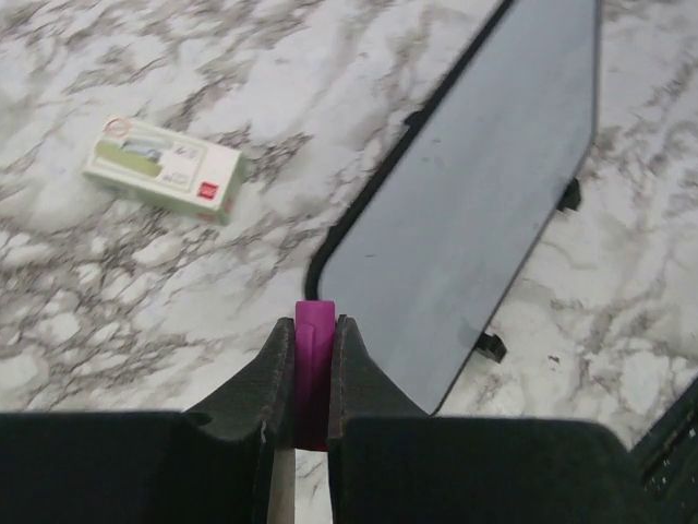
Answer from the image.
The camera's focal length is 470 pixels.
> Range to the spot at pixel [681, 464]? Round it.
It's about 38 centimeters away.
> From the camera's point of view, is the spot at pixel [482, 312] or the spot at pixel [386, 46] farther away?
Farther: the spot at pixel [386, 46]
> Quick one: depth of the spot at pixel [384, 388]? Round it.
The camera is 9 centimeters from the spot at pixel [384, 388].
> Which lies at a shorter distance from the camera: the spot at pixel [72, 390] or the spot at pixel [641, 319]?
The spot at pixel [72, 390], I think.
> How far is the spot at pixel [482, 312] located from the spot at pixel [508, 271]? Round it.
I'd say 4 centimeters.
